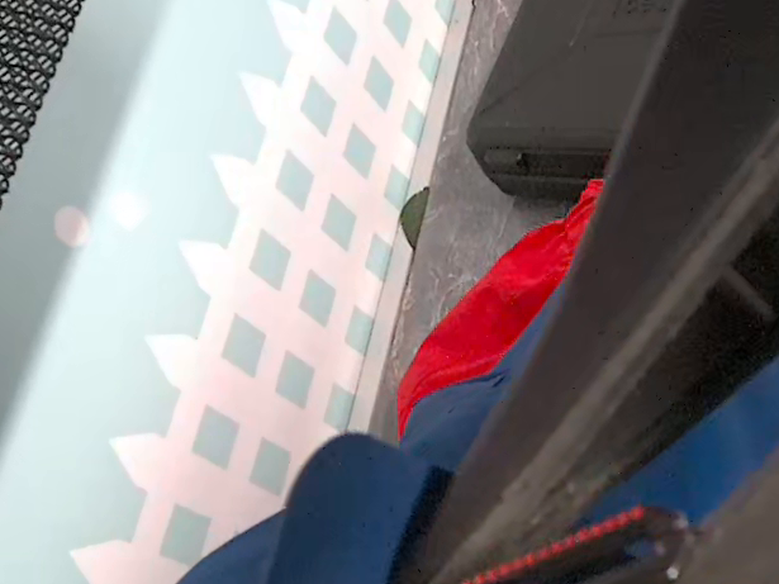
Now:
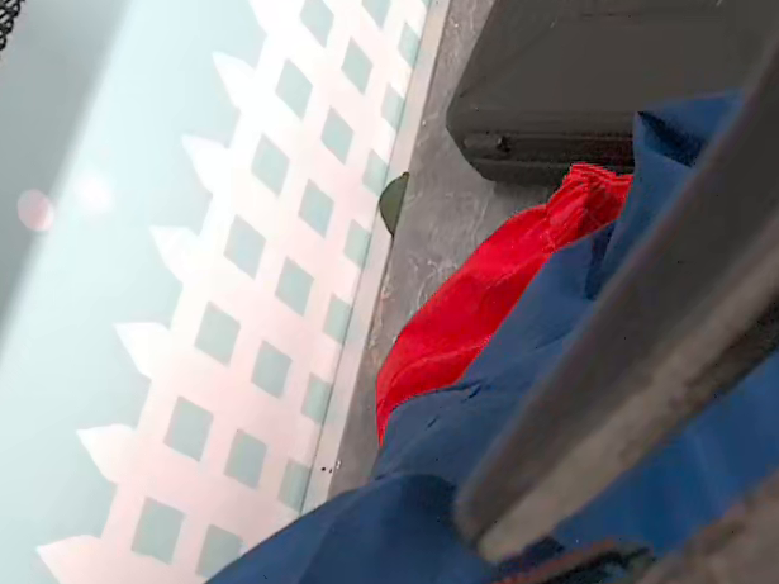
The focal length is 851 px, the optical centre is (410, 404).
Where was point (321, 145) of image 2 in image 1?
[343, 160]
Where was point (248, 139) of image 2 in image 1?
[274, 156]
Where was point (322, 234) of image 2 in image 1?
[345, 248]
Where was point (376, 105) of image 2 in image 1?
[398, 121]
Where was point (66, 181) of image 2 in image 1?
[101, 198]
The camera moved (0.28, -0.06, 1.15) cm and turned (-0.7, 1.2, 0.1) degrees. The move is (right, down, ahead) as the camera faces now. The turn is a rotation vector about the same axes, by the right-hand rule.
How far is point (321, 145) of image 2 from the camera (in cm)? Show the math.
Match in image 1: (343, 160)
Lens distortion: small, but non-square pixels can throw off triangulation
Depth ≈ 62.3 cm
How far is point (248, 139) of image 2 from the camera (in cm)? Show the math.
Match in image 1: (274, 156)
Lens distortion: small, but non-square pixels can throw off triangulation
Depth ≈ 56.5 cm
